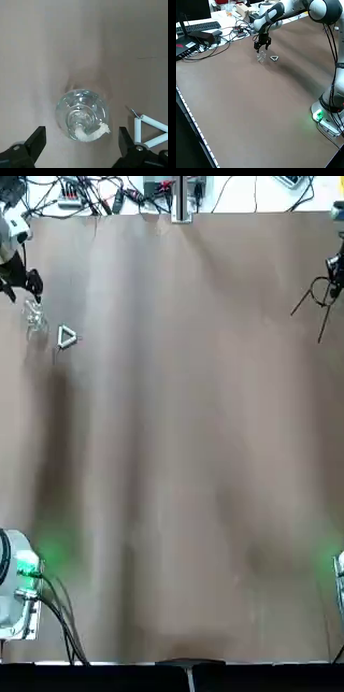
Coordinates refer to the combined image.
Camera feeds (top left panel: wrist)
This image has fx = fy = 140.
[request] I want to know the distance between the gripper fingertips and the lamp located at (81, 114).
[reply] Around 4.7 centimeters, I'd say.
